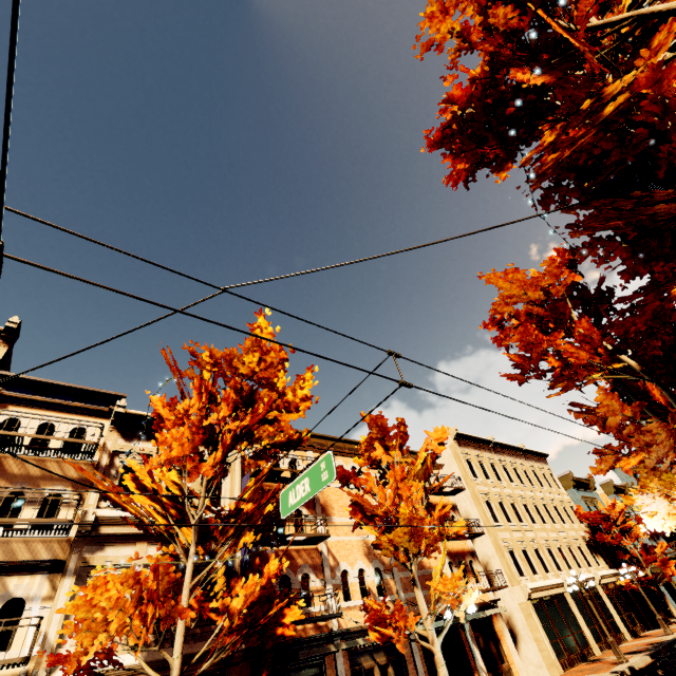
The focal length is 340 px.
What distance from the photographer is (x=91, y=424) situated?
13.2 metres

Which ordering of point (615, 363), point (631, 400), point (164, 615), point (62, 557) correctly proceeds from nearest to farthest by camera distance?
point (164, 615)
point (615, 363)
point (62, 557)
point (631, 400)

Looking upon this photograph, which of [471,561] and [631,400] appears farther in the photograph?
[471,561]

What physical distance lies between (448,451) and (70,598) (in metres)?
22.8

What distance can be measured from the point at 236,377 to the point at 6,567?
8351 mm

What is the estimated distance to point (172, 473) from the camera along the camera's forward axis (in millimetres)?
12625

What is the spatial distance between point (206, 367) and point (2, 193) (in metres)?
8.13

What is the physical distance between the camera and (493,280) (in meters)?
10.1

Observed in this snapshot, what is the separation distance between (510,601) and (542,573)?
356 cm

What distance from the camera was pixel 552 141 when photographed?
4.48 metres

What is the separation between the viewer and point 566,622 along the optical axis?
65.4 feet

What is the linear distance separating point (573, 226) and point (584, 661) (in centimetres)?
2550

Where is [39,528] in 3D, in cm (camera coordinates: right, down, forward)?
(-879, 561, 995)

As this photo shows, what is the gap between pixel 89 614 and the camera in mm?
6652

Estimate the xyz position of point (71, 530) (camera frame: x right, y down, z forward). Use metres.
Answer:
(-8.51, 6.15, 10.78)

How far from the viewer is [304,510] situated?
1595cm

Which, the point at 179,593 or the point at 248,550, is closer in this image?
the point at 179,593

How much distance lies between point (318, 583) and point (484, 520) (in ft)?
43.4

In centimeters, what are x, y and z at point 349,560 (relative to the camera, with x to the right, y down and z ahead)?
(51, 1027, 1561)

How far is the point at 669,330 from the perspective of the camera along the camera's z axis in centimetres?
855

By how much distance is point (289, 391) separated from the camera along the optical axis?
32.7 ft

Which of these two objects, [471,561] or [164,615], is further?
[471,561]

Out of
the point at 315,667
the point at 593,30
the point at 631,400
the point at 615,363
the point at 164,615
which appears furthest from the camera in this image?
the point at 631,400
